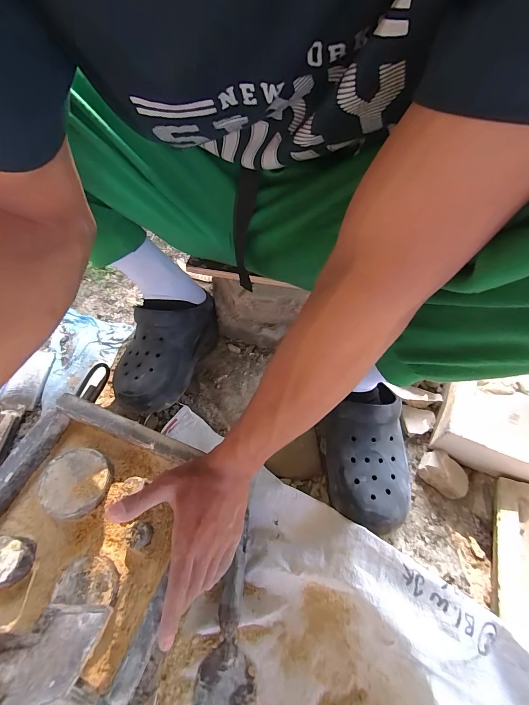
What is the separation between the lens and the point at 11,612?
31.3 cm

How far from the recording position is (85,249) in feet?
0.949

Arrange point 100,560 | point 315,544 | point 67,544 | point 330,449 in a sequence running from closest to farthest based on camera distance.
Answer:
point 100,560 < point 67,544 < point 315,544 < point 330,449

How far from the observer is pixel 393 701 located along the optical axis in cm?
33.9

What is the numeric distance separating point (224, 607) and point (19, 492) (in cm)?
27.9

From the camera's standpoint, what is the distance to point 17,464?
35.6cm

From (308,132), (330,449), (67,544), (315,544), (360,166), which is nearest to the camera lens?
(308,132)

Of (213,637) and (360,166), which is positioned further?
(213,637)

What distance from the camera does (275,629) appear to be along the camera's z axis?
38.4 cm

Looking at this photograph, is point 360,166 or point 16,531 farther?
point 16,531

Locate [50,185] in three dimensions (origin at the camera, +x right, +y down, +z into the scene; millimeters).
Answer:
(-167, -131, 244)

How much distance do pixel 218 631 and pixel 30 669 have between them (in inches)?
9.59

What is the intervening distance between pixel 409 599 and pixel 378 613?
3.9 cm

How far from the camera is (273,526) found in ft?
1.390

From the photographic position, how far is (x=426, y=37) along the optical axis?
142 millimetres

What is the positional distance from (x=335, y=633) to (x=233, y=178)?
544 millimetres

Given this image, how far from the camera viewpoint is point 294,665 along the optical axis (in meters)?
0.364

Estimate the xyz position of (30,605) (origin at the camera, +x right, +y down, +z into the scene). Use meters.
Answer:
(-0.238, 0.257, 0.317)

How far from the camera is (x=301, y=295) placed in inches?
20.91

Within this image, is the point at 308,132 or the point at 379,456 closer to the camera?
the point at 308,132

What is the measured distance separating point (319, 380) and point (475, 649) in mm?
352

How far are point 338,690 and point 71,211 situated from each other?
22.33 inches

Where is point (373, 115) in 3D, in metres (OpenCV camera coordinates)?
(0.068, -0.148, 0.195)
